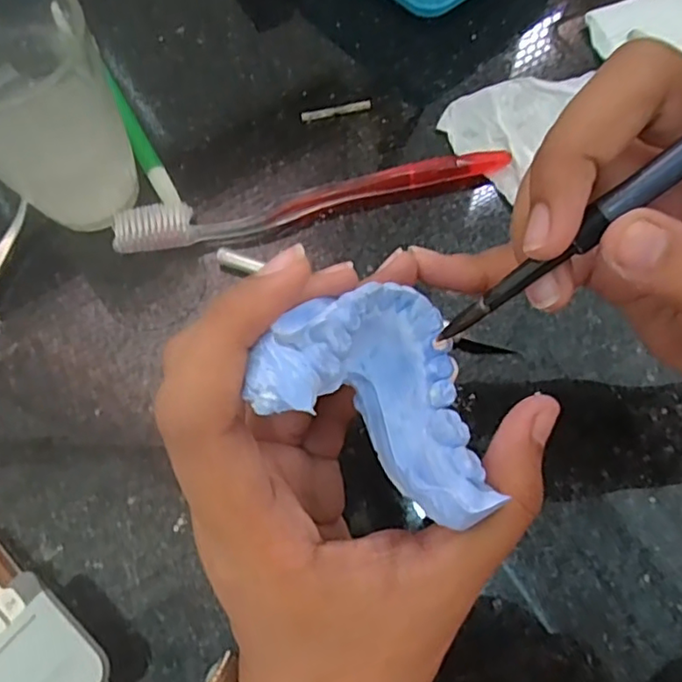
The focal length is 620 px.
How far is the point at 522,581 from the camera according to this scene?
0.238m

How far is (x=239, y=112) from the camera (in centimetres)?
32.3

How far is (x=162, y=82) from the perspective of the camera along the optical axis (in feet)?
1.086

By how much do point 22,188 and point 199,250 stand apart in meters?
0.079

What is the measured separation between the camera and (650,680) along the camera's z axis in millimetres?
225

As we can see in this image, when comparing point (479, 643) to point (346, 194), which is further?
point (346, 194)

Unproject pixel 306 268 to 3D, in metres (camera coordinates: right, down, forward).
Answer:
(-0.007, -0.015, 0.131)

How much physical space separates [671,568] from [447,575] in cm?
13.4

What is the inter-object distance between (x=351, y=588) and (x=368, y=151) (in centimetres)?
22.2

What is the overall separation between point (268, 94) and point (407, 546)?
252 millimetres

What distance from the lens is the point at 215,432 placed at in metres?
0.126

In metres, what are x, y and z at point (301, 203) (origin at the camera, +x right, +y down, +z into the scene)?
(-0.019, -0.066, 0.300)

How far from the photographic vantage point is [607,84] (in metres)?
0.140

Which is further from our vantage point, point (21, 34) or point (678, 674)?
point (21, 34)

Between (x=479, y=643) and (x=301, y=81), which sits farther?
(x=301, y=81)

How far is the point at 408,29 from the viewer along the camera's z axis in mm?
341

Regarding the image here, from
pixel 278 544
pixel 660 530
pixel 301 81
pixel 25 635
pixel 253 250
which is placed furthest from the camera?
pixel 301 81

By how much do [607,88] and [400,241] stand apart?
156 millimetres

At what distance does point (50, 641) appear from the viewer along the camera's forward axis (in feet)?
0.689

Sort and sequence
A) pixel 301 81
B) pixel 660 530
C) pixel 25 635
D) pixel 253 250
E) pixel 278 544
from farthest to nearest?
pixel 301 81 → pixel 253 250 → pixel 660 530 → pixel 25 635 → pixel 278 544

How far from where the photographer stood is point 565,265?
16.0 cm

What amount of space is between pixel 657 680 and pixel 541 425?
13.5 centimetres

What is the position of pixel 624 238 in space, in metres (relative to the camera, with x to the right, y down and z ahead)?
(0.065, -0.023, 0.142)
